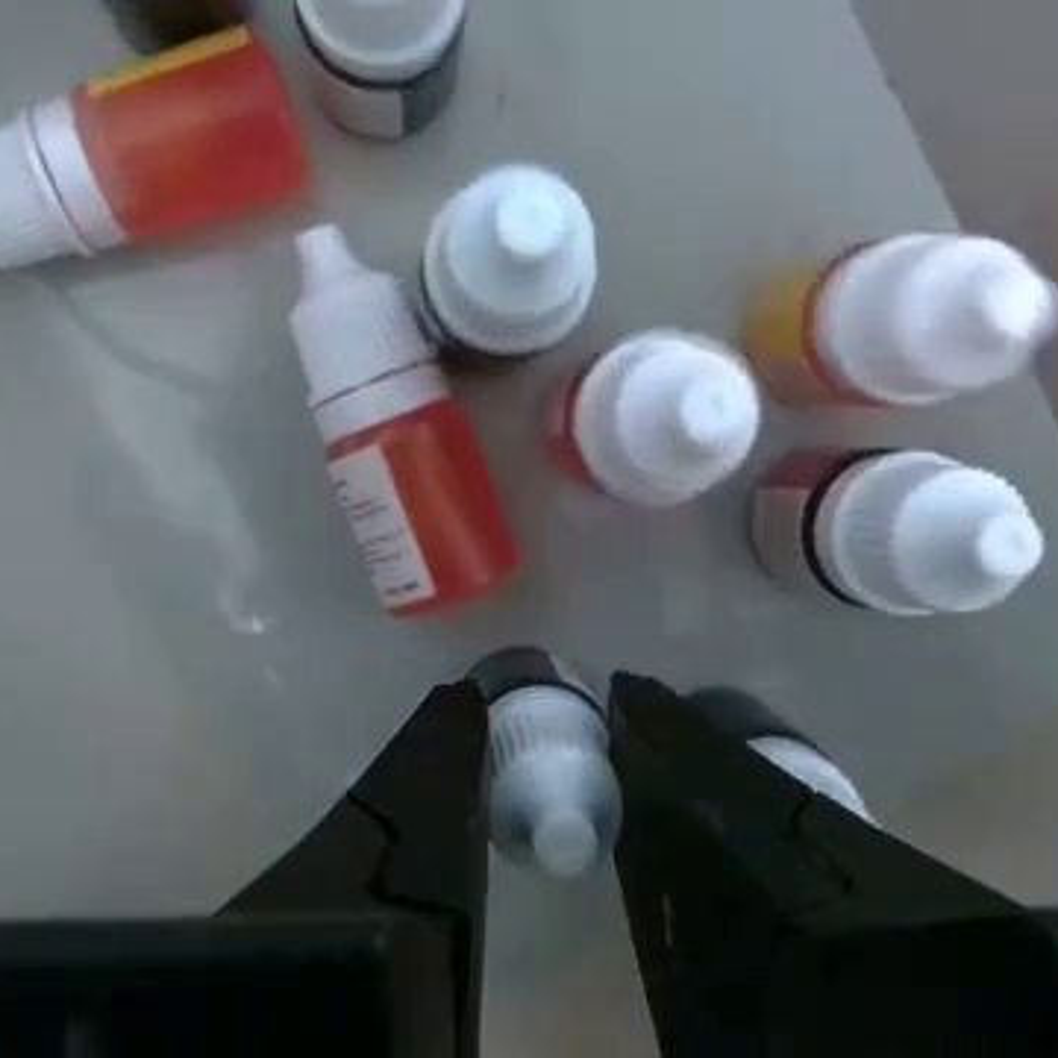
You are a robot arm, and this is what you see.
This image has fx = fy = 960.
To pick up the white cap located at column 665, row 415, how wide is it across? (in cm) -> 2.1cm
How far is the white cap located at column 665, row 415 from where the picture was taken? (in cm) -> 10.5cm
